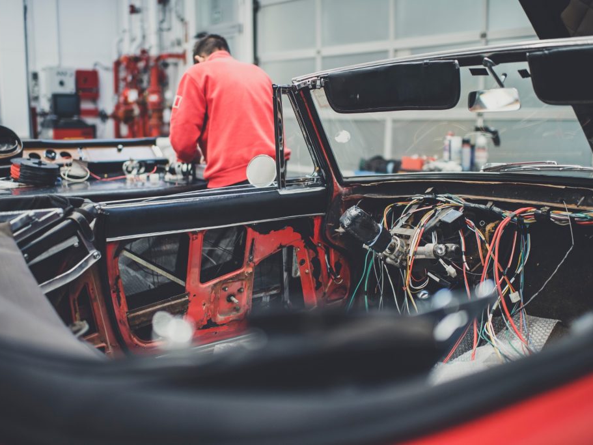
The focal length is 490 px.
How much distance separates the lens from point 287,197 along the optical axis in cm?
227

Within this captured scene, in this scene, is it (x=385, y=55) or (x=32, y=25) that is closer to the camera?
(x=385, y=55)

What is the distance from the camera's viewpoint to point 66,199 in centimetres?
179

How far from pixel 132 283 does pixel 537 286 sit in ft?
6.12

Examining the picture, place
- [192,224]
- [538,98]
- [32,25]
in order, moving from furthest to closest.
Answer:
[32,25]
[192,224]
[538,98]

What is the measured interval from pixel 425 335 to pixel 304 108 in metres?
1.80

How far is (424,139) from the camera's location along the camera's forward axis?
6.10 metres

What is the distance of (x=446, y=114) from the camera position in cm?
635

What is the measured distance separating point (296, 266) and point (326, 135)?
0.68 meters

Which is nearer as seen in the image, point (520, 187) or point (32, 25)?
point (520, 187)

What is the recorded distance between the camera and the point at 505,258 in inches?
88.6

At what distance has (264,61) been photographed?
325 inches

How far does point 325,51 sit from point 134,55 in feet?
14.2

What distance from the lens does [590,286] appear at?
209cm

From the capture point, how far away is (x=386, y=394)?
666 mm

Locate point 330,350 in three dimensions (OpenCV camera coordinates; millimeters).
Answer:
(50, 189, 718)

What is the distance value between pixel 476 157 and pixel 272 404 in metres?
5.14

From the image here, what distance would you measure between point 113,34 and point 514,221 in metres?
10.8

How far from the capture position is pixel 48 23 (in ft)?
32.7

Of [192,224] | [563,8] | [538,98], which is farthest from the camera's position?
[563,8]

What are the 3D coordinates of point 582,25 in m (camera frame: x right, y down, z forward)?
(1.43, -0.99, 2.43)

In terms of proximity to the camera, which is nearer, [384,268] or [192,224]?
[192,224]

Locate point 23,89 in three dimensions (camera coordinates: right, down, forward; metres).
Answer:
(-5.00, -2.43, 8.99)
